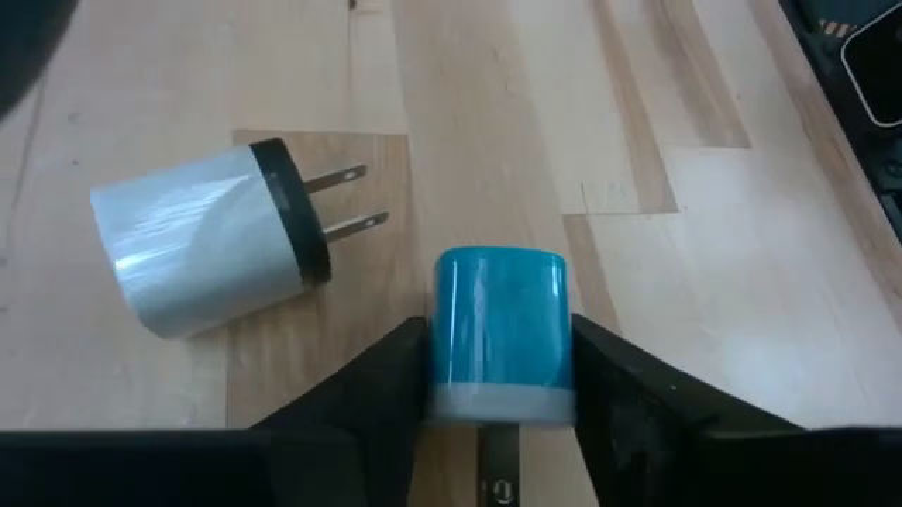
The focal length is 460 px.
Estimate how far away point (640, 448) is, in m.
0.068
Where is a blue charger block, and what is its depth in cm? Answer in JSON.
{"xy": [501, 335], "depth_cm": 8.5}
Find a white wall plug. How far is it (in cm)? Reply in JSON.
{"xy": [213, 240], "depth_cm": 7.8}
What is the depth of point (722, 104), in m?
0.172
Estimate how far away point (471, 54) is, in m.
0.147
